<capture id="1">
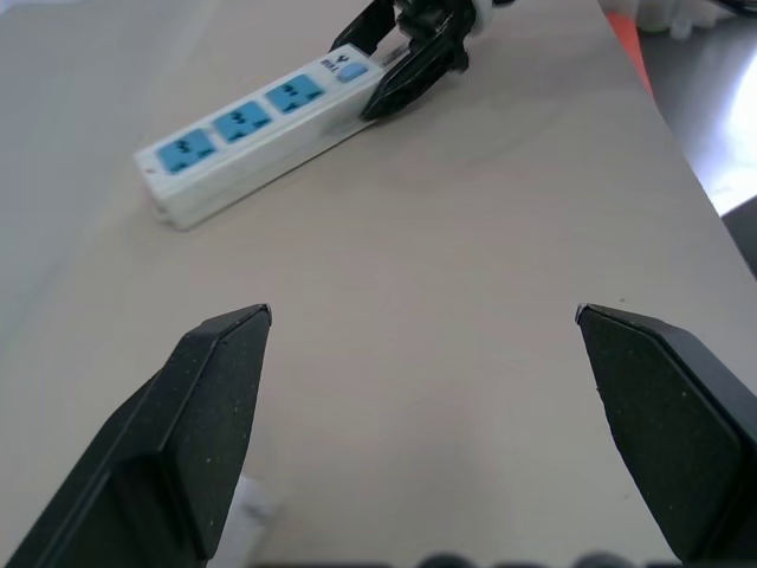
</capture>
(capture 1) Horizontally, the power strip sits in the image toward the left.
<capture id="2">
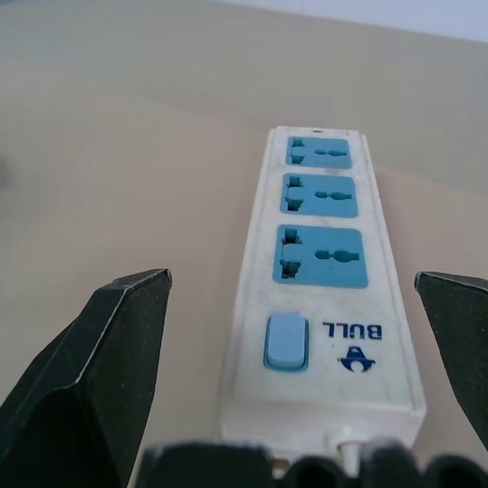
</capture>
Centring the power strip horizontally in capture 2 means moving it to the left.
